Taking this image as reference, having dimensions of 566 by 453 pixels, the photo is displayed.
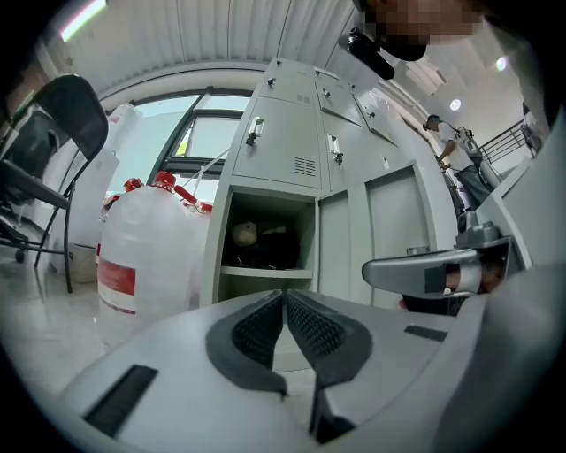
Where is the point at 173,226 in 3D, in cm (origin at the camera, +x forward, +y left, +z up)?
(27.5, 26.8, -0.2)

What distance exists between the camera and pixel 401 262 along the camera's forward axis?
0.085 m

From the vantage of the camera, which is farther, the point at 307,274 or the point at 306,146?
the point at 306,146

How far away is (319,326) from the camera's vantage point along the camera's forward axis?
0.213ft

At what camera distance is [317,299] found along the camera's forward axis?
0.085 meters

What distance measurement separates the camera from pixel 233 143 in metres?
0.357

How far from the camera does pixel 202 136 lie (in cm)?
122.2

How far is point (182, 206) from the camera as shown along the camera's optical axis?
312 mm

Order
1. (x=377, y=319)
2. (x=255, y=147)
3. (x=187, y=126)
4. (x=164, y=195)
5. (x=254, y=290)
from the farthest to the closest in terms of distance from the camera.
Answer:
(x=187, y=126) → (x=254, y=290) → (x=255, y=147) → (x=164, y=195) → (x=377, y=319)

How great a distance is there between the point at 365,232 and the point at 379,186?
101 mm

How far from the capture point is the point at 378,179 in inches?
9.07

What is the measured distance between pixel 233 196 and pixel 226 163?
111 millimetres

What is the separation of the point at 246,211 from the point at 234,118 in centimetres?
148.6

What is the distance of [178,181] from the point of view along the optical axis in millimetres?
1046

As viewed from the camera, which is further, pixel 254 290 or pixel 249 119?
pixel 254 290

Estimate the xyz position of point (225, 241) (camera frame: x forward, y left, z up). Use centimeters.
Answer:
(42.0, 18.8, -5.3)

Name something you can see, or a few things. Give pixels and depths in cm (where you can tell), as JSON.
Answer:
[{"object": "large clear water jug", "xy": [142, 257]}, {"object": "shelf", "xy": [267, 272], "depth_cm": 35.0}]

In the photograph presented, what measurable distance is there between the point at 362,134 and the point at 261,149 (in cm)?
51.0
